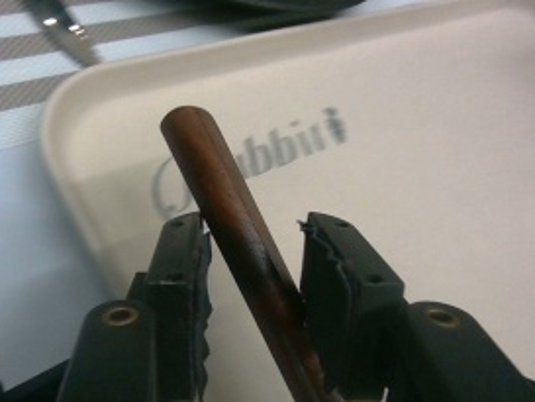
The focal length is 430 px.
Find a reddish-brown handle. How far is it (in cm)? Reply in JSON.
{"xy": [242, 244], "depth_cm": 9.7}
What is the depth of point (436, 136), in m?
0.213
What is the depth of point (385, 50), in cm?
23.2
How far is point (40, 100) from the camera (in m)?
0.154
